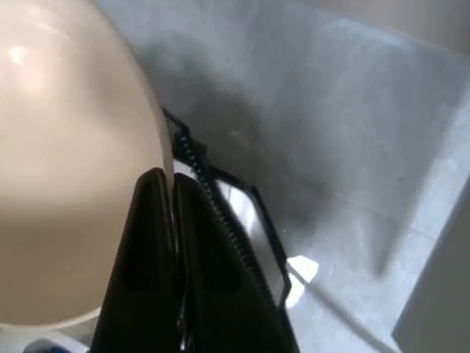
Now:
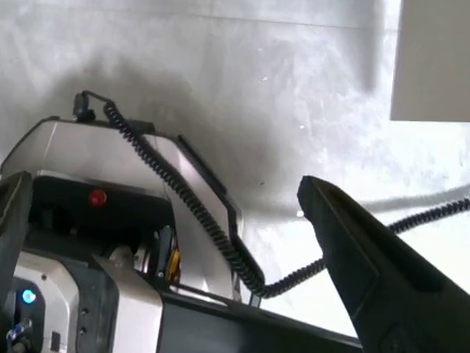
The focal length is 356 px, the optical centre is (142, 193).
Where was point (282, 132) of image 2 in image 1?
[353, 194]
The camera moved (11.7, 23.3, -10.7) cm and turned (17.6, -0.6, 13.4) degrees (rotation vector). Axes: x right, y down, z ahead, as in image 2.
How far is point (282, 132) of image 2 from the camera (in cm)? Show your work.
In image 1: (353, 194)
Lens distortion: small
With the camera's turn undone = (353, 194) rotated by (-17.6, 0.6, -13.4) degrees = (371, 254)
Disparity in y = 254 - 132 = 122 px
Pixels from centre = 254 - 193 = 61 px
Depth = (focal length * move down - pixels from centre * move ahead) / disparity = (356 * 23.3 - 61 * (-10.7)) / 122 = (8294.8 - (-652.7)) / 122 = 8947.5 / 122 = 73.3 cm
